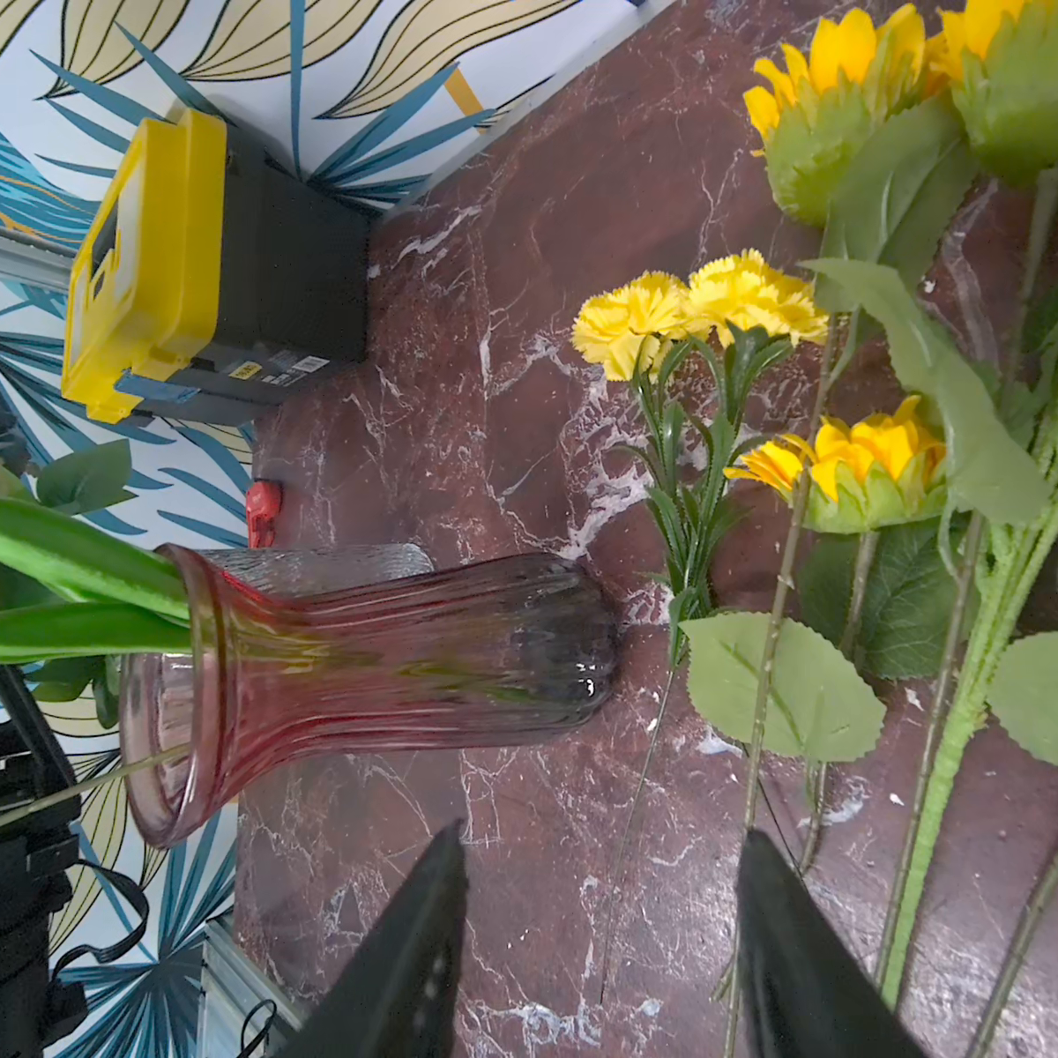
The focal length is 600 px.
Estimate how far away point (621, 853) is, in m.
0.341
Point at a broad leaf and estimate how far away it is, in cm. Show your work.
Pixel: (1000, 482)
Endpoints: (854, 261), (1022, 523)
Apparent span = sqrt((1022 - 854)**2 + (523 - 261)**2) = 311 px
Real span ~ 9.1 cm
Distance = focal length * real span / apparent span = 600 * 9.1 / 311 = 17.6 cm
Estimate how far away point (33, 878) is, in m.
0.281
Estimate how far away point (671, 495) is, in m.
0.315
